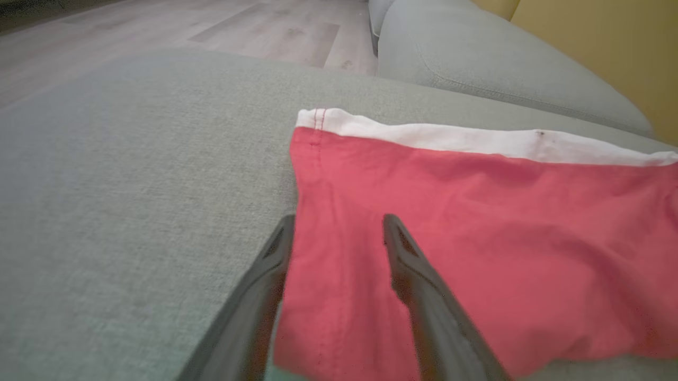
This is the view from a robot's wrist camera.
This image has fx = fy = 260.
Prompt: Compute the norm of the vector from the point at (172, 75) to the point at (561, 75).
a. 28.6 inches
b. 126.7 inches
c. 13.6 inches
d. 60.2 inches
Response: a

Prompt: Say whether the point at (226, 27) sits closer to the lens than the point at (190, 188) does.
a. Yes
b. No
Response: b

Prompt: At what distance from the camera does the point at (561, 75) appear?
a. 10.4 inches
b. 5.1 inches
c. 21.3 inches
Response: c

